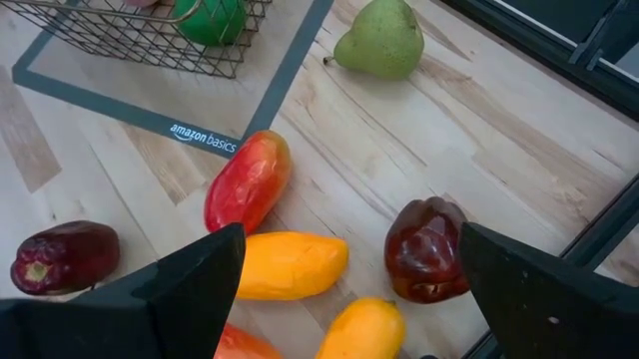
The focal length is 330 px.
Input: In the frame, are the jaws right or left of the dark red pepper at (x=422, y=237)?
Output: Left
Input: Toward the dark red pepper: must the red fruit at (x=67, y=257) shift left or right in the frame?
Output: Right
